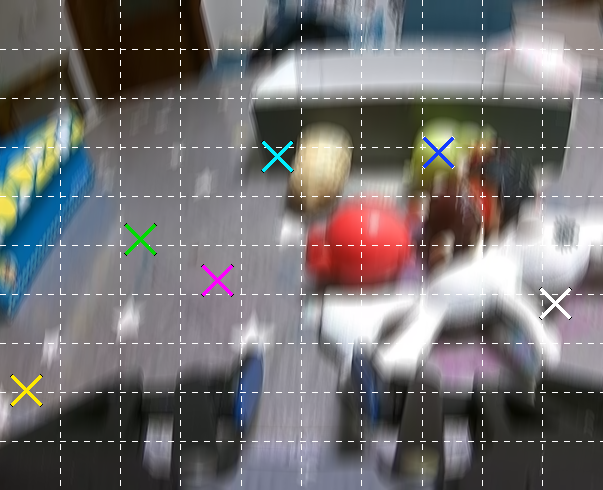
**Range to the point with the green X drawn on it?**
Looks like 11.9 inches.

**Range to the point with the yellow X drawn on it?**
7.7 inches from the camera.

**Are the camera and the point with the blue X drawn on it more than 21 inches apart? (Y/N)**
N

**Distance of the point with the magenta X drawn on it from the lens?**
The camera is 9.8 inches from the point with the magenta X drawn on it.

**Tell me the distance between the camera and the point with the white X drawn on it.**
Depth: 7.5 inches.

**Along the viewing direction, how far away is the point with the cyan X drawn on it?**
13.2 inches or so.

